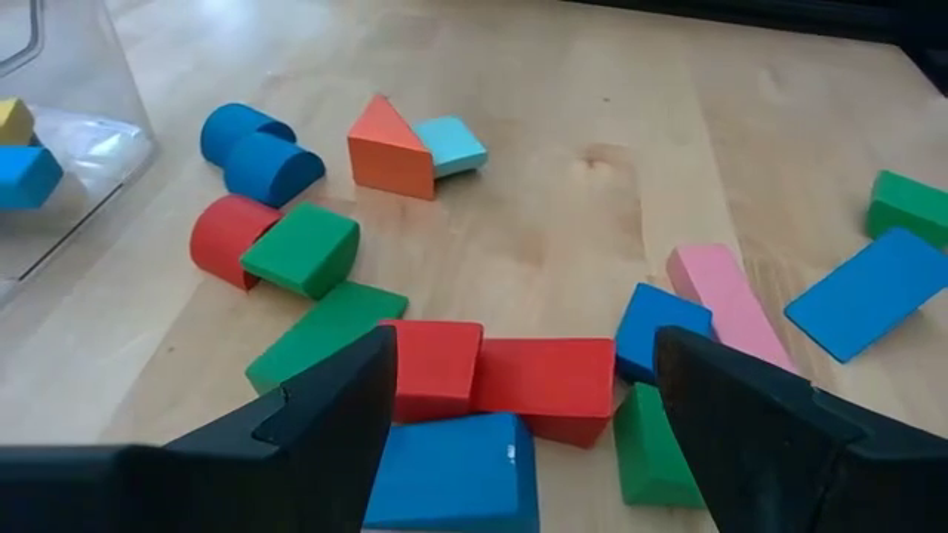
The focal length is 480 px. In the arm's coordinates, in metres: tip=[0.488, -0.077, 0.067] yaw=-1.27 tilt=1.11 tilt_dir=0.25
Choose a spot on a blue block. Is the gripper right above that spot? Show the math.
Blue block: at (449, 473)
Going straight down, the gripper lands at: (498, 436)
Offset right in the picture ≈ -0.013 m
Offset up in the picture ≈ -0.009 m
Picture right, in the arm's axes = (cos(yaw), sin(yaw)) = (cos(-1.27), sin(-1.27)) = (0.296, -0.955)
Picture up, in the arm's axes = (-sin(yaw), cos(yaw)) = (0.955, 0.296)
Move = offset right × picture right + offset up × picture up = -0.013 × (0.296, -0.955) + (-0.009) × (0.955, 0.296) = (-0.012, 0.010) m
New position = tip + move = (0.488, -0.077) + (-0.012, 0.010) = (0.476, -0.067) m
Length of the move = √((-0.012)² + 0.010²) = 0.016 m
Lined up (within 0.02 m)? 0.016 < 0.02, so yes
